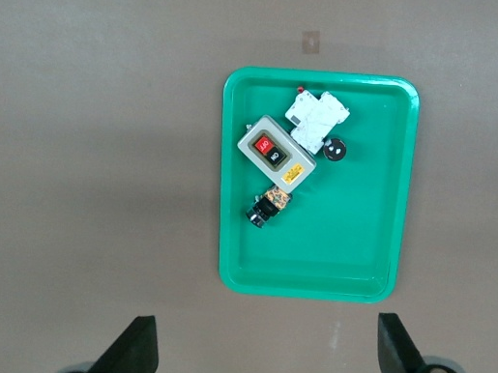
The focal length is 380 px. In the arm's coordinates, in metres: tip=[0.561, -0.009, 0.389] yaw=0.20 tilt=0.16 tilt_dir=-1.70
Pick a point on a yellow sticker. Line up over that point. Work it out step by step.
Yellow sticker: at (295, 171)
Where the gripper would land: (298, 165)
Offset right in the image ≈ -0.005 m
Offset up in the image ≈ -0.008 m
Image right, in the arm's axes = (cos(yaw), sin(yaw)) = (cos(0.20), sin(0.20)) = (0.980, 0.199)
Image up, in the arm's axes = (-sin(yaw), cos(yaw)) = (-0.199, 0.980)
Move = offset right × image right + offset up × image up = -0.005 × (0.980, 0.199) + (-0.008) × (-0.199, 0.980) = (-0.003, -0.009) m
Goal = tip + move = (0.561, -0.009) + (-0.003, -0.009) = (0.558, -0.018) m
Length of the move = √((-0.003)² + (-0.009)²) = 0.009 m
Lined up before moving (within 0.02 m)? 0.009 < 0.02, so yes
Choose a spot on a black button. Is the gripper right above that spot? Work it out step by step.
Black button: at (276, 156)
Where the gripper would land: (298, 165)
Offset right in the image ≈ -0.030 m
Offset up in the image ≈ 0.014 m
Image right, in the arm's axes = (cos(yaw), sin(yaw)) = (cos(0.20), sin(0.20)) = (0.980, 0.199)
Image up, in the arm's axes = (-sin(yaw), cos(yaw)) = (-0.199, 0.980)
Move = offset right × image right + offset up × image up = -0.030 × (0.980, 0.199) + 0.014 × (-0.199, 0.980) = (-0.032, 0.008) m
Goal = tip + move = (0.561, -0.009) + (-0.032, 0.008) = (0.529, -0.001) m
Length of the move = √((-0.032)² + 0.008²) = 0.033 m
Lined up (within 0.02 m)? 0.033 ≥ 0.02, so no
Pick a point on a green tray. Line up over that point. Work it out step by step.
Green tray: at (330, 247)
Where the gripper would land: (298, 165)
Offset right in the image ≈ 0.044 m
Offset up in the image ≈ -0.140 m
Image right, in the arm's axes = (cos(yaw), sin(yaw)) = (cos(0.20), sin(0.20)) = (0.980, 0.199)
Image up, in the arm's axes = (-sin(yaw), cos(yaw)) = (-0.199, 0.980)
Move = offset right × image right + offset up × image up = 0.044 × (0.980, 0.199) + (-0.140) × (-0.199, 0.980) = (0.071, -0.128) m
Goal = tip + move = (0.561, -0.009) + (0.071, -0.128) = (0.632, -0.137) m
Length of the move = √(0.071² + (-0.128)²) = 0.146 m
Lined up before moving (within 0.02 m)? 0.146 ≥ 0.02, so no
